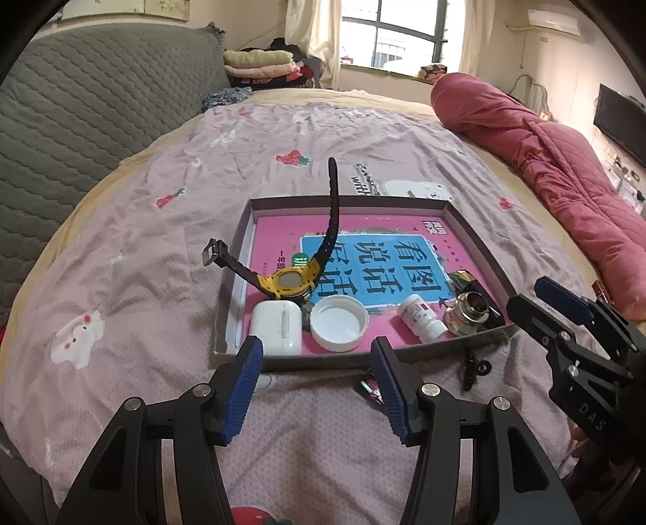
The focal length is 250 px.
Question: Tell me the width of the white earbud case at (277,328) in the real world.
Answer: My estimate is 4.3 cm.

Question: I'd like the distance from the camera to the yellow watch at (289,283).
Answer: Roughly 23.6 cm.

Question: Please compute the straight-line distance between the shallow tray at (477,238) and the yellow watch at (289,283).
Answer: Approximately 25.1 cm.

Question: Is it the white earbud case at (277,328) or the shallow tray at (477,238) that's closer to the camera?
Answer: The closer one is the white earbud case.

